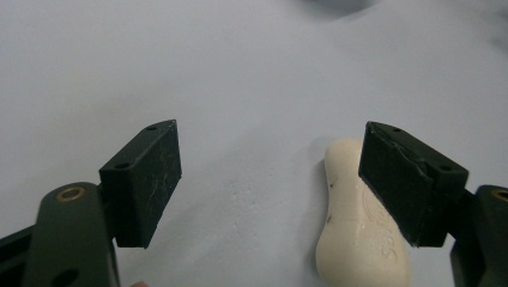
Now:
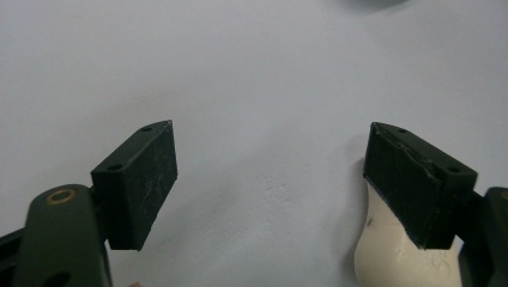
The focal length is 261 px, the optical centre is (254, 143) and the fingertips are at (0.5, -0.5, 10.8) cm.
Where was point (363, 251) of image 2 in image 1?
[323, 247]
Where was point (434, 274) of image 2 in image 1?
[383, 262]
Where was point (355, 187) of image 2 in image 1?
[317, 187]
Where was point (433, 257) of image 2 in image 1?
[382, 247]
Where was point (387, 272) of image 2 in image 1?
[343, 264]
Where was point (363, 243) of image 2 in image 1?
[323, 239]
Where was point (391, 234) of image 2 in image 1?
[346, 229]
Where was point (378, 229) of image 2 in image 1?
[335, 225]
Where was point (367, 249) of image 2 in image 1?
[326, 244]
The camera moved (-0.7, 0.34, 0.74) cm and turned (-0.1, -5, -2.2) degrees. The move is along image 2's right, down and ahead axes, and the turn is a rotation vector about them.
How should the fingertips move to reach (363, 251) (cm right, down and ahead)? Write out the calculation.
In image 1: (323, 247)
Lens distortion: small
With the camera's turn undone = (323, 247) rotated by (0.1, 5, 2.2) degrees = (344, 252)
Parallax in x = 344 − 363 = -19 px
Pixels from centre = 344 − 254 = 90 px
Depth = (focal length × move right − pixels from centre × move ahead) / parallax = (261 × (-0.7) − 90 × 0.74) / (-19) = (-182.7 − 66.6) / (-19) = -249.3 / (-19) = 13.1 cm
Right of the camera = (x − centre x) × depth / focal length = (363 − 254) × 13.1 / 261 = 5.5 cm
Down from the camera = (y − centre y) × depth / focal length = (251 − 143) × 13.1 / 261 = 5.4 cm
From the fingertips = (right, down, depth) − fingertips = (5.5, 5.4, 13.1) − (0.5, -0.5, 10.8) = (5.0, 5.9, 2.3) cm
If I closed now, would that point be between the fingertips? no
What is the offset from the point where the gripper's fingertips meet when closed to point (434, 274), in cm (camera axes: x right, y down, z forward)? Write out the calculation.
In image 1: (383, 262)
Lens distortion: small
With the camera's turn undone = (383, 262) rotated by (0.1, 5, 2.2) degrees = (408, 273)
Parallax in x = 408 − 434 = -26 px
Pixels from centre = 408 − 254 = 154 px
Depth = (focal length × move right − pixels from centre × move ahead) / parallax = (261 × (-0.7) − 154 × 0.74) / (-26) = (-182.7 − 113.96) / (-26) = -296.66 / (-26) = 11.4 cm
Right of the camera ≈ 8.0 cm
Down from the camera ≈ 5.8 cm
From the fingertips = (right, down, depth) − fingertips = (8.0, 5.8, 11.4) − (0.5, -0.5, 10.8) = (7.5, 6.3, 0.6) cm
If I closed now, would that point be between the fingertips? no
